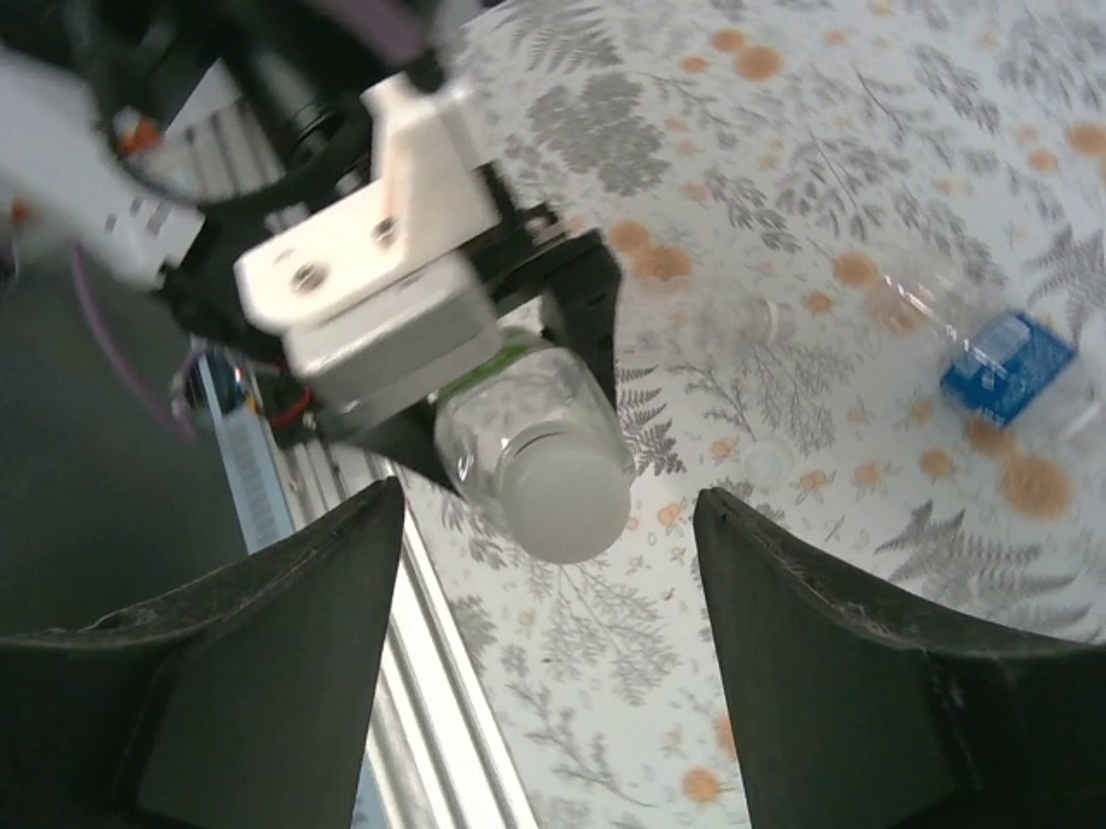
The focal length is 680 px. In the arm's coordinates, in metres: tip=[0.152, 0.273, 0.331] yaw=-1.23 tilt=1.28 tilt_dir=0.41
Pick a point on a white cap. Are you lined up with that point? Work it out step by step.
White cap: at (571, 493)
Where the gripper would land if lowered vertically: (569, 526)
Gap right in the picture: about 0.001 m
Gap up in the picture: about 0.007 m
Picture right, in the arm's axes = (cos(yaw), sin(yaw)) = (cos(-1.23), sin(-1.23)) = (0.334, -0.942)
Picture up, in the arm's axes = (-sin(yaw), cos(yaw)) = (0.942, 0.334)
Move = gap right * picture right + gap up * picture up = 0.001 * (0.334, -0.942) + 0.007 * (0.942, 0.334) = (0.007, 0.001) m
Goal = tip + move = (0.152, 0.273) + (0.007, 0.001) = (0.159, 0.274) m
Distance to move = sqrt(0.007^2 + 0.001^2) = 0.007 m
Lined up (within 0.02 m)? 0.007 < 0.02, so yes
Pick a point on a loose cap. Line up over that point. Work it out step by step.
Loose cap: at (766, 460)
Where the gripper would land if lowered vertically: (569, 526)
Gap right in the picture: about 0.082 m
Gap up in the picture: about 0.108 m
Picture right, in the arm's axes = (cos(yaw), sin(yaw)) = (cos(-1.23), sin(-1.23)) = (0.334, -0.942)
Picture up, in the arm's axes = (-sin(yaw), cos(yaw)) = (0.942, 0.334)
Move = gap right * picture right + gap up * picture up = 0.082 * (0.334, -0.942) + 0.108 * (0.942, 0.334) = (0.129, -0.041) m
Goal = tip + move = (0.152, 0.273) + (0.129, -0.041) = (0.281, 0.232) m
Distance to move = sqrt(0.129^2 + (-0.041)^2) = 0.135 m
Lined up to begin with (within 0.02 m)? 0.135 >= 0.02, so no
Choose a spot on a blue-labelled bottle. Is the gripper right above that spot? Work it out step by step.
Blue-labelled bottle: at (1003, 367)
Where the gripper would land if lowered vertically: (569, 526)
Gap right in the picture: about 0.216 m
Gap up in the picture: about 0.141 m
Picture right, in the arm's axes = (cos(yaw), sin(yaw)) = (cos(-1.23), sin(-1.23)) = (0.334, -0.942)
Picture up, in the arm's axes = (-sin(yaw), cos(yaw)) = (0.942, 0.334)
Move = gap right * picture right + gap up * picture up = 0.216 * (0.334, -0.942) + 0.141 * (0.942, 0.334) = (0.205, -0.156) m
Goal = tip + move = (0.152, 0.273) + (0.205, -0.156) = (0.357, 0.117) m
Distance to move = sqrt(0.205^2 + (-0.156)^2) = 0.258 m
Lined up (within 0.02 m)? 0.258 >= 0.02, so no
